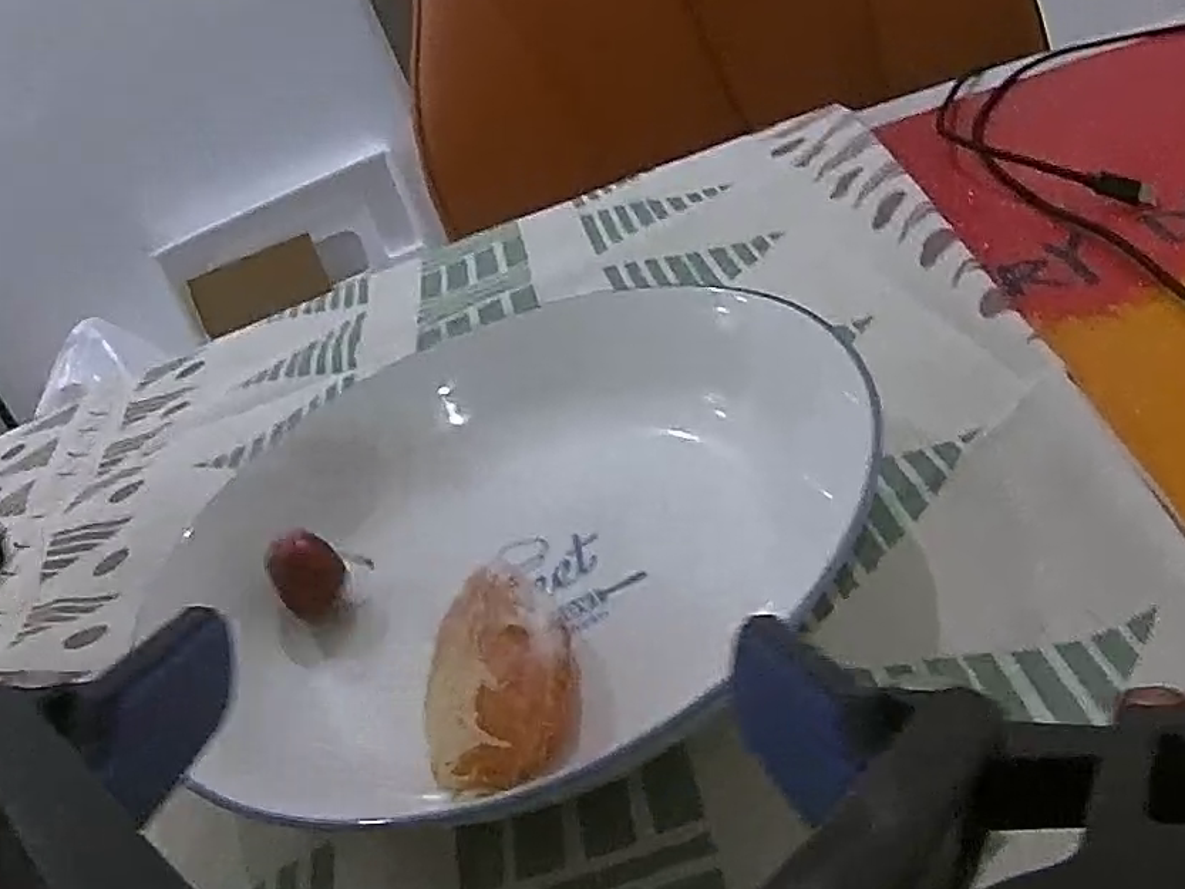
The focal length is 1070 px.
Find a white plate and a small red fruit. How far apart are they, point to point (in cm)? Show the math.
White plate: at (670, 453), depth: about 30.8 cm
Small red fruit: at (306, 568), depth: about 30.6 cm
Difference in the image plane: about 11.2 cm
Depth difference = 30.8 - 30.6 = 0.2 cm
Distance = sqrt(difference in the image plane^2 + depth difference^2) = sqrt(11.2^2 + 0.2^2) = 11.2 cm
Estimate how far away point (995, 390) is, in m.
0.264
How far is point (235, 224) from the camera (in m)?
1.794
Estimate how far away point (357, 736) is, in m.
0.262
